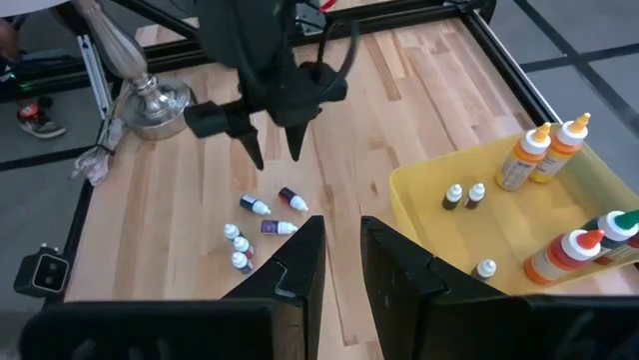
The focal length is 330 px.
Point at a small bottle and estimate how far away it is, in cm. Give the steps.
Position in the image: (526, 155)
Opposite edges: (515, 146), (536, 164)
Size in the image = sqrt((536 - 515)^2 + (164 - 146)^2) = 28 px
Actual size ≈ 3.3 cm
Depth = focal length * actual size / size in the image = 330 * 3.3 / 28 = 38.9 cm
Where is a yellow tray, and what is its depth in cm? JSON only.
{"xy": [500, 231], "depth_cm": 42.4}
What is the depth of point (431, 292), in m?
0.06
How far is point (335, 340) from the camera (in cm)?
37.5
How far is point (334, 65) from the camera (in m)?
0.64
